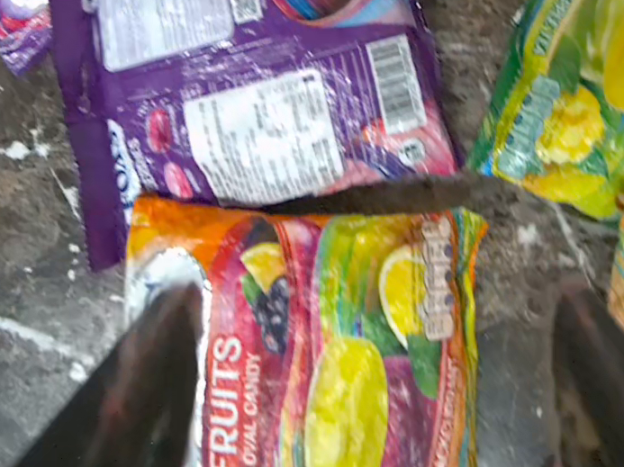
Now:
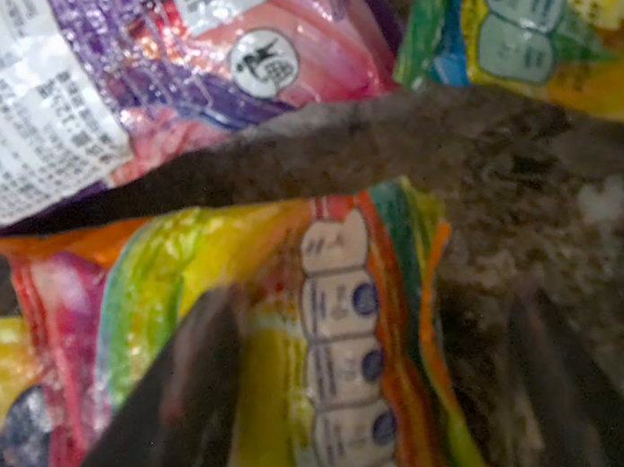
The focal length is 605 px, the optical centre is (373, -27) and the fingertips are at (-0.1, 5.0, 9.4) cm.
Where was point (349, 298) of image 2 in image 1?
[442, 249]
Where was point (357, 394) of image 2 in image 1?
[441, 285]
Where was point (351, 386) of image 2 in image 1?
[439, 282]
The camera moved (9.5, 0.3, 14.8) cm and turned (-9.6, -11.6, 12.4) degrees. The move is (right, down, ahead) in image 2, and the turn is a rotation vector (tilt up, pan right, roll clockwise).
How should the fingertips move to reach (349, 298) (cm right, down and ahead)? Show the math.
Match in image 1: (442, 249)
Lens distortion: small
Without the rotation = (442, 249) rotated by (9.6, 11.6, -12.4) degrees = (610, 112)
Parallax in x = 610 − 349 = 261 px
Pixels from centre = 610 − 373 = 237 px
Depth = (focal length × move right − pixels from centre × move ahead) ÷ parallax = (605 × 9.5 − 237 × 14.8) ÷ 261 = (5747.5 − 3507.6) ÷ 261 = 2239.9 ÷ 261 = 8.6 cm
Right of the camera ≈ -0.3 cm
Down from the camera ≈ 4.3 cm
Offset = (right, down, depth) − fingertips = (-0.3, 4.3, 8.6) − (-0.1, 5.0, 9.4) = (-0.2, -0.7, -0.8) cm
Between the fingers? maybe
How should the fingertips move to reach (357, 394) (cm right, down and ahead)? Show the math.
Match in image 1: (441, 285)
Lens distortion: small
Without the rotation = (441, 285) rotated by (9.6, 11.6, -12.4) degrees = (615, 145)
Parallax in x = 615 − 357 = 258 px
Pixels from centre = 615 − 373 = 242 px
Depth = (focal length × move right − pixels from centre × move ahead) ÷ parallax = (605 × 9.5 − 242 × 14.8) ÷ 258 = (5747.5 − 3581.6) ÷ 258 = 2165.9 ÷ 258 = 8.4 cm
Right of the camera ≈ -0.2 cm
Down from the camera ≈ 5.5 cm
Offset = (right, down, depth) − fingertips = (-0.2, 5.5, 8.4) − (-0.1, 5.0, 9.4) = (-0.1, 0.5, -1.0) cm
Between the fingers? yes
